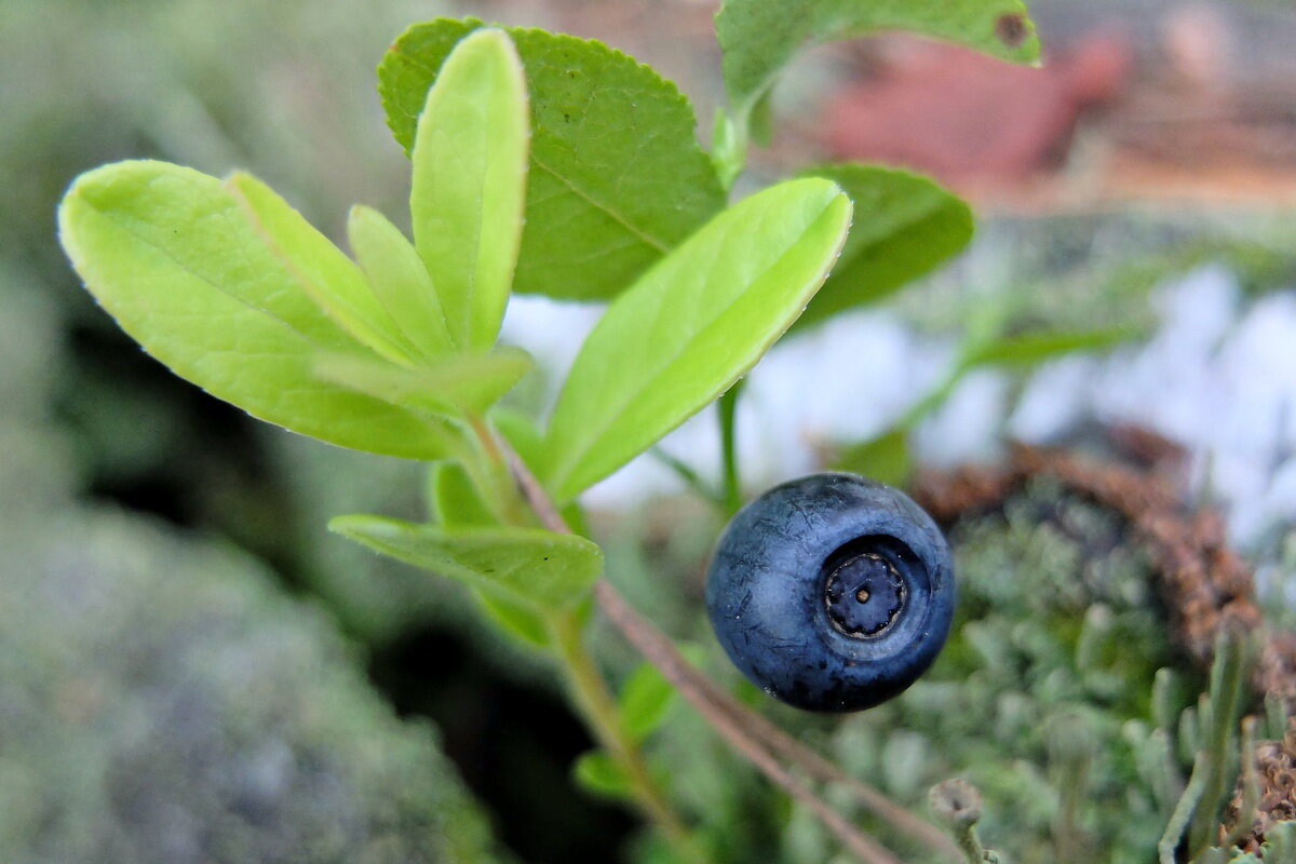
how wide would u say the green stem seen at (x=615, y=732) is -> 0.001 m
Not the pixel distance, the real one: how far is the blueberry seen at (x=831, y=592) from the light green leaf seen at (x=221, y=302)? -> 0.021 m
